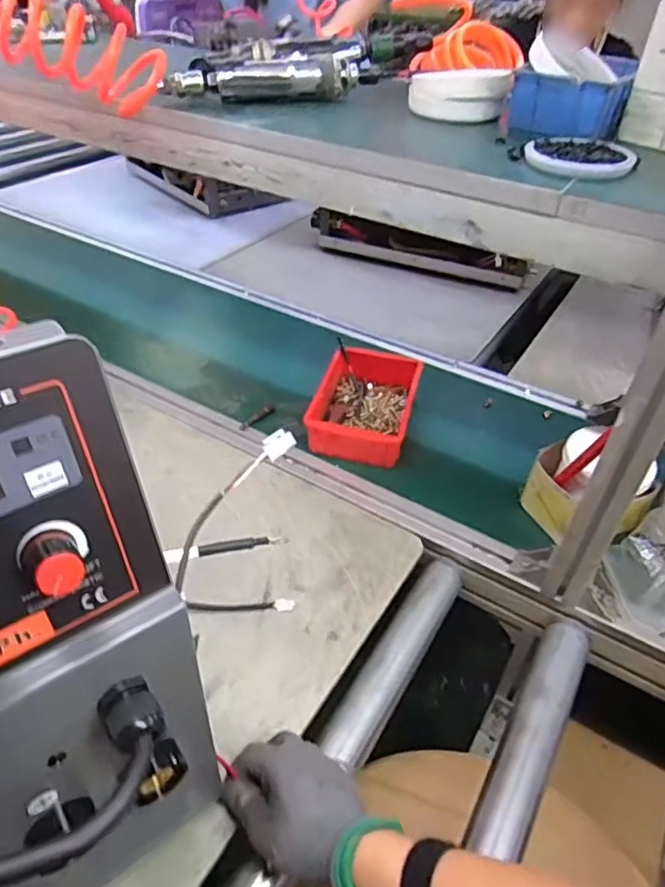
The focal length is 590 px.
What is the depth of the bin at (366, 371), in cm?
85.7
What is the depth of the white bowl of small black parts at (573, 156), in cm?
50.8
